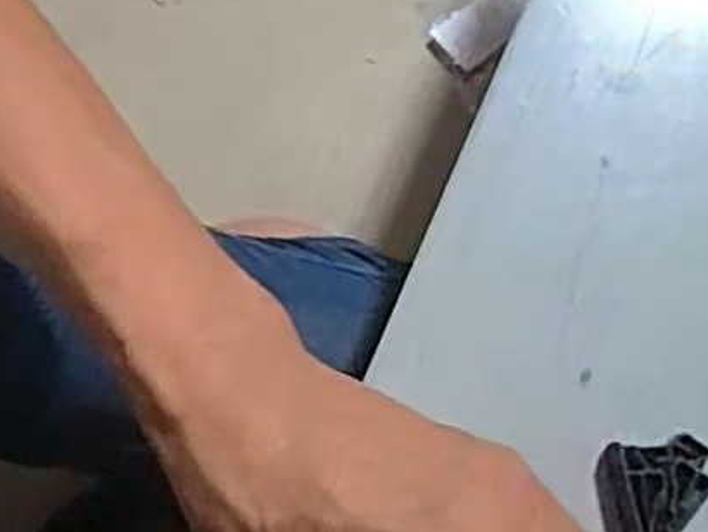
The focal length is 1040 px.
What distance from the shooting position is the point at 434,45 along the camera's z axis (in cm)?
92.1

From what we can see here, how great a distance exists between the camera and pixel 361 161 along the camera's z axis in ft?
3.174

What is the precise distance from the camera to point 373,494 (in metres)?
0.230

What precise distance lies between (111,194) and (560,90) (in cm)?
14.2

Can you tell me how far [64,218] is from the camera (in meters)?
0.276

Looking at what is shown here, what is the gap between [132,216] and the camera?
0.282m

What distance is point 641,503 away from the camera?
0.920 ft

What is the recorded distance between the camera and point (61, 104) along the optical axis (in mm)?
292

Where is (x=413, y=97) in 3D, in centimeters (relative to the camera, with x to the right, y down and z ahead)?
(5.4, -15.3, 93.4)

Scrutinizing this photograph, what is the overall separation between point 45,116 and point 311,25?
27.81 inches

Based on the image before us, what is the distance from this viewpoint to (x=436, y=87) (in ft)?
3.035

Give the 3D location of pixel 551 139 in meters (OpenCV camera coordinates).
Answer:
(0.061, -0.039, 0.321)

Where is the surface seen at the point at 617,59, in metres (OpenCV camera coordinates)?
(0.083, -0.065, 0.327)

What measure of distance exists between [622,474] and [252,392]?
0.341 feet

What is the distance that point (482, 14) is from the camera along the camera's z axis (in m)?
0.898

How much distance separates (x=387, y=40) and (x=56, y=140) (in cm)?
69.3

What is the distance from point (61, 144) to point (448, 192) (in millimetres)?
115

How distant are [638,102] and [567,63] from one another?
0.083ft
